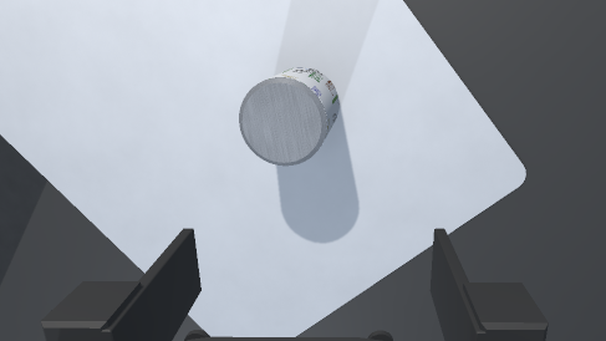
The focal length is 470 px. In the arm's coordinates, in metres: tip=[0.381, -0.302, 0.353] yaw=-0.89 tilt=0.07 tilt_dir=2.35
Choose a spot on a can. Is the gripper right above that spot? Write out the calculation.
Can: pixel (289, 116)
Going straight down, the gripper lands at: (365, 96)
Gap right in the picture ≈ -0.057 m
Gap up in the picture ≈ -0.001 m
Picture right, in the arm's axes = (cos(yaw), sin(yaw)) = (cos(-0.89), sin(-0.89)) = (0.629, -0.777)
Picture up, in the arm's axes = (-sin(yaw), cos(yaw)) = (0.777, 0.629)
Move = gap right · picture right + gap up · picture up = -0.057 · (0.629, -0.777) + (-0.001) · (0.777, 0.629) = (-0.037, 0.044) m
New position = tip + move = (0.381, -0.302) + (-0.037, 0.044) = (0.344, -0.258) m
Length of the move = √((-0.037)² + 0.044²) = 0.057 m
Lined up (within 0.02 m)? 0.057 ≥ 0.02, so no
